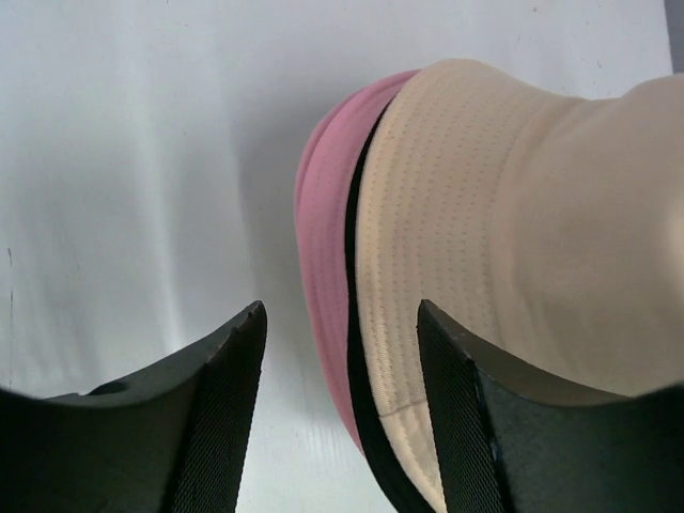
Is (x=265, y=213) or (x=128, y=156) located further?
(x=265, y=213)

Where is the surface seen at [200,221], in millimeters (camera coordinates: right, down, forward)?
(-100, -26, 286)

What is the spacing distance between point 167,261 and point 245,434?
0.617ft

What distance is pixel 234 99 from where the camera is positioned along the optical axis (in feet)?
0.987

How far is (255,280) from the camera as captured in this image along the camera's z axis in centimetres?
30.1

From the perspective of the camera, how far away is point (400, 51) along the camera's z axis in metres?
0.371

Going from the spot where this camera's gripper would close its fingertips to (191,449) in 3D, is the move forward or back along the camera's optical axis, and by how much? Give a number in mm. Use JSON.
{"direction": "back", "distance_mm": 73}

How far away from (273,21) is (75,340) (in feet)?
0.865

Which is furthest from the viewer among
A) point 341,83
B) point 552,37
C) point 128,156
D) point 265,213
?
point 552,37

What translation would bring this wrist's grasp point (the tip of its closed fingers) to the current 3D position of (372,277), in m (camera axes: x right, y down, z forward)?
(0.014, -0.010, 0.033)

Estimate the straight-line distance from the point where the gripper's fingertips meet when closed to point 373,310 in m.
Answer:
0.036

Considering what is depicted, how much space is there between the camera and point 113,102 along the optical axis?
0.870 feet

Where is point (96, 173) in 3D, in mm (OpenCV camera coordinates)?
(-156, -54, 259)

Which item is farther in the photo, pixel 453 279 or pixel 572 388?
pixel 453 279

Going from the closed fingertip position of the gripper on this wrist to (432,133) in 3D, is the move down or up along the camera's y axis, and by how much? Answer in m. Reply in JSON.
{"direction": "up", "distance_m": 0.077}

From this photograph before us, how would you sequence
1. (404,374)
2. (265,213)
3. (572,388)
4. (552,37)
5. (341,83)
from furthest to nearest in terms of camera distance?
1. (552,37)
2. (341,83)
3. (265,213)
4. (404,374)
5. (572,388)

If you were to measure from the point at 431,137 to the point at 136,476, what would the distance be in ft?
0.571

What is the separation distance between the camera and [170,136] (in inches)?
11.00

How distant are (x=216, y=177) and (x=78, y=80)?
0.099 meters

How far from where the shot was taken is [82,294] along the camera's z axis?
9.91 inches

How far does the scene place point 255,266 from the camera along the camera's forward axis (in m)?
0.302

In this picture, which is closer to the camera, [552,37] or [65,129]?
[65,129]

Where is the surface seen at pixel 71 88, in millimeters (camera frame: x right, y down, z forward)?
(-169, -106, 255)

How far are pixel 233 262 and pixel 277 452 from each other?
0.465 ft

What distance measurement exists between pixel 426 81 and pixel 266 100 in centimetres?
15.2

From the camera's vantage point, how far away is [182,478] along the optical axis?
0.237 feet

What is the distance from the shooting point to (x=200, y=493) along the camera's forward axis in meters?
0.082
